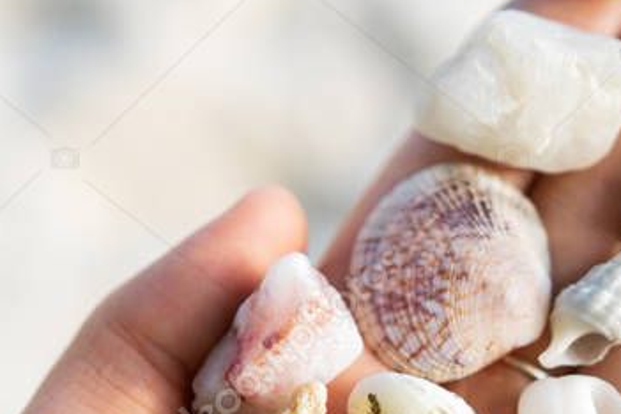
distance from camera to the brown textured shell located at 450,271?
25.5 cm
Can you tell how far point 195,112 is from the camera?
32.9 cm
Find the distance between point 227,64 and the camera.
33.2 cm
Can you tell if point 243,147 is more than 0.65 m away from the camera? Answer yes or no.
No
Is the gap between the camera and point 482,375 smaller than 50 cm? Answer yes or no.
Yes
